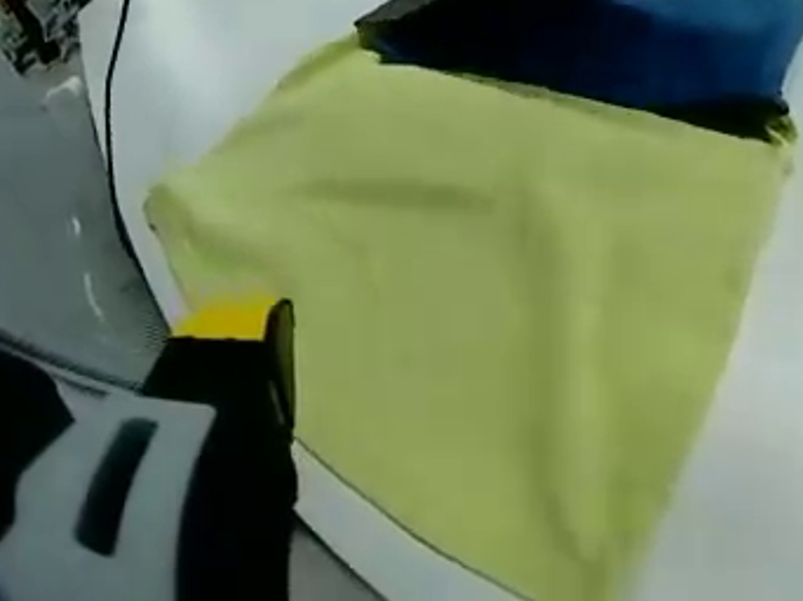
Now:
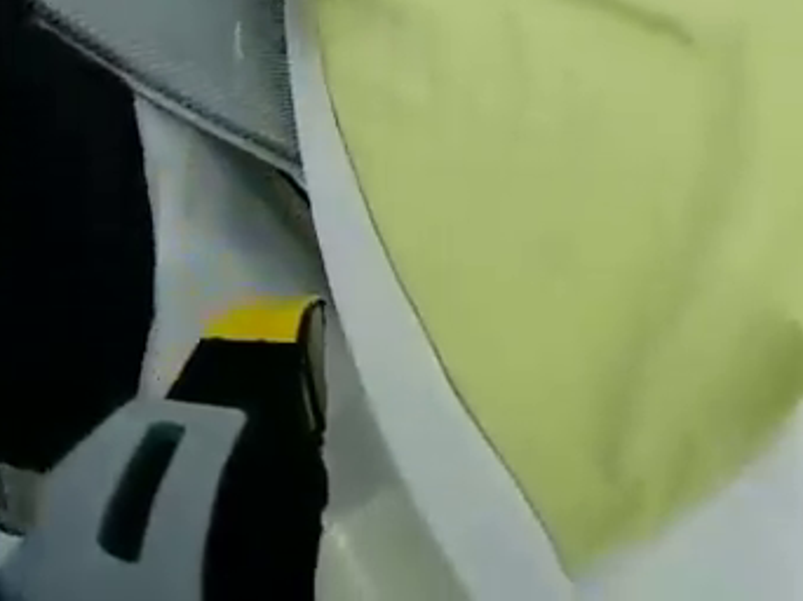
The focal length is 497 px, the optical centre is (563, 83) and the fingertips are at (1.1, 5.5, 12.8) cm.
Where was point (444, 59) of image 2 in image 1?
[294, 279]
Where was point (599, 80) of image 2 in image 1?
[422, 260]
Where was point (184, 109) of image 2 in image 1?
[87, 378]
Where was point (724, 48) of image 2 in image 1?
[516, 195]
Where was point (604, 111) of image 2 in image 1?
[435, 284]
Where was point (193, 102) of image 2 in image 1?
[93, 370]
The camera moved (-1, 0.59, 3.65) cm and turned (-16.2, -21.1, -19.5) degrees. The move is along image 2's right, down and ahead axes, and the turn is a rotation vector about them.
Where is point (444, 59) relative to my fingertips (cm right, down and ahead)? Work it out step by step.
Match in image 1: (294, 279)
Lens distortion: too large to triangulate
Estimated depth ~ 22.2 cm
Right of the camera = (x - centre x) * depth / focal length = (444 - 563) * 22.2 / 497 = -5.3 cm
Down from the camera = (y - centre y) * depth / focal length = (59 - 83) * 22.2 / 497 = -1.1 cm
From the fingertips = (right, down, depth) - fingertips = (-5.3, -1.1, 22.2) - (1.1, 5.5, 12.8) = (-6.4, -6.6, 9.4) cm
Between the fingers? no
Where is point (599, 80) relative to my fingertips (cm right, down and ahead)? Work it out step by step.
Match in image 1: (422, 260)
Lens distortion: too large to triangulate
Estimated depth ~ 19.9 cm
Right of the camera = (x - centre x) * depth / focal length = (599 - 563) * 19.9 / 497 = 1.4 cm
Down from the camera = (y - centre y) * depth / focal length = (80 - 83) * 19.9 / 497 = -0.1 cm
From the fingertips = (right, down, depth) - fingertips = (1.4, -0.1, 19.9) - (1.1, 5.5, 12.8) = (0.3, -5.6, 7.1) cm
Between the fingers? no
